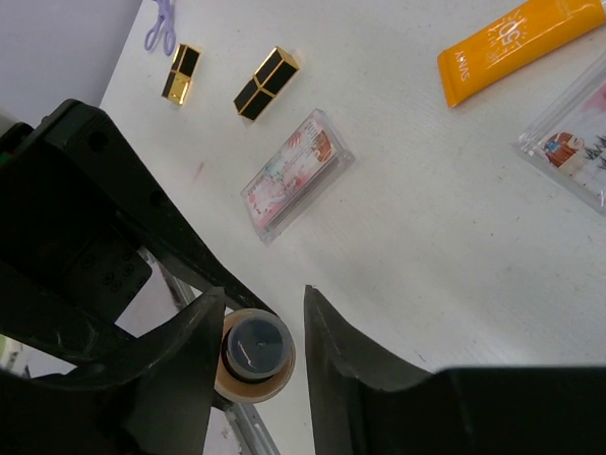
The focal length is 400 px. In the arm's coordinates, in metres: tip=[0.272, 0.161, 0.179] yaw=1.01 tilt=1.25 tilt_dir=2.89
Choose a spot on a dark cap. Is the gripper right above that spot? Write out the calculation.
Dark cap: pixel (257, 350)
Going straight down, the gripper lands at: (438, 319)
Gap right in the image: about -0.002 m
Gap up in the image: about -0.020 m
Image right, in the arm's axes = (cos(yaw), sin(yaw)) = (cos(1.01), sin(1.01)) = (0.532, 0.847)
Image up, in the arm's axes = (-sin(yaw), cos(yaw)) = (-0.847, 0.532)
Move = gap right * image right + gap up * image up = -0.002 * (0.532, 0.847) + (-0.020) * (-0.847, 0.532) = (0.016, -0.012) m
Target = tip + move = (0.272, 0.161) + (0.016, -0.012) = (0.288, 0.149) m
Distance to move = sqrt(0.016^2 + (-0.012)^2) = 0.02000 m
Lined up (within 0.02 m)? 0.02000 >= 0.02, so no
